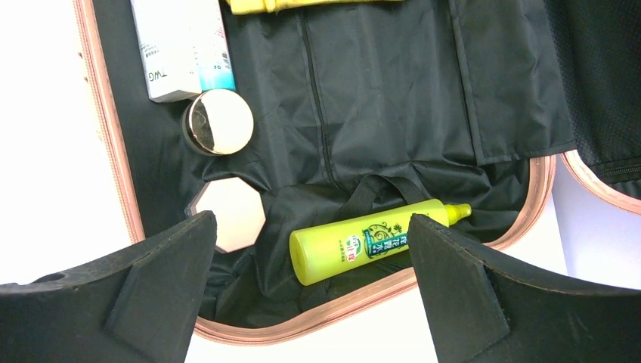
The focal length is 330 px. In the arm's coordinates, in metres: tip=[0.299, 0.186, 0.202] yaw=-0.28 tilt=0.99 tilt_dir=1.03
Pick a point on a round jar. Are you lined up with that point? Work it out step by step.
Round jar: pixel (219, 123)
Where the gripper would land if lowered vertically: (248, 211)
Gap right in the image ≈ -0.029 m
Gap up in the image ≈ 0.074 m
Image right, in the arm's axes = (cos(yaw), sin(yaw)) = (cos(-0.28), sin(-0.28)) = (0.961, -0.276)
Image up, in the arm's axes = (-sin(yaw), cos(yaw)) = (0.276, 0.961)
Move = gap right * image right + gap up * image up = -0.029 * (0.961, -0.276) + 0.074 * (0.276, 0.961) = (-0.007, 0.079) m
Target = tip + move = (0.299, 0.186) + (-0.007, 0.079) = (0.292, 0.265) m
Distance to move = sqrt((-0.007)^2 + 0.079^2) = 0.079 m
Lined up (within 0.02 m)? 0.079 >= 0.02, so no
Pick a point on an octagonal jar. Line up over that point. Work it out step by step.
Octagonal jar: pixel (235, 212)
Where the gripper would land if lowered vertically: (248, 211)
Gap right in the image ≈ -0.012 m
Gap up in the image ≈ 0.000 m
Image right, in the arm's axes = (cos(yaw), sin(yaw)) = (cos(-0.28), sin(-0.28)) = (0.961, -0.276)
Image up, in the arm's axes = (-sin(yaw), cos(yaw)) = (0.276, 0.961)
Move = gap right * image right + gap up * image up = -0.012 * (0.961, -0.276) + 0.000 * (0.276, 0.961) = (-0.012, 0.003) m
Target = tip + move = (0.299, 0.186) + (-0.012, 0.003) = (0.287, 0.189) m
Distance to move = sqrt((-0.012)^2 + 0.003^2) = 0.012 m
Lined up before the move (within 0.02 m)? 0.012 < 0.02, so yes
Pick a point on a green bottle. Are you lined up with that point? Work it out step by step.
Green bottle: pixel (370, 246)
Where the gripper would land if lowered vertically: (248, 211)
Gap right in the image ≈ 0.105 m
Gap up in the image ≈ -0.031 m
Image right, in the arm's axes = (cos(yaw), sin(yaw)) = (cos(-0.28), sin(-0.28)) = (0.961, -0.276)
Image up, in the arm's axes = (-sin(yaw), cos(yaw)) = (0.276, 0.961)
Move = gap right * image right + gap up * image up = 0.105 * (0.961, -0.276) + (-0.031) * (0.276, 0.961) = (0.092, -0.059) m
Target = tip + move = (0.299, 0.186) + (0.092, -0.059) = (0.391, 0.127) m
Distance to move = sqrt(0.092^2 + (-0.059)^2) = 0.109 m
Lined up (within 0.02 m)? 0.109 >= 0.02, so no
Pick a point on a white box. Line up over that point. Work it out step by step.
White box: pixel (181, 45)
Where the gripper would land if lowered vertically: (248, 211)
Gap right in the image ≈ -0.061 m
Gap up in the image ≈ 0.135 m
Image right, in the arm's axes = (cos(yaw), sin(yaw)) = (cos(-0.28), sin(-0.28)) = (0.961, -0.276)
Image up, in the arm's axes = (-sin(yaw), cos(yaw)) = (0.276, 0.961)
Move = gap right * image right + gap up * image up = -0.061 * (0.961, -0.276) + 0.135 * (0.276, 0.961) = (-0.021, 0.147) m
Target = tip + move = (0.299, 0.186) + (-0.021, 0.147) = (0.278, 0.333) m
Distance to move = sqrt((-0.021)^2 + 0.147^2) = 0.148 m
Lined up before the move (within 0.02 m)? 0.148 >= 0.02, so no
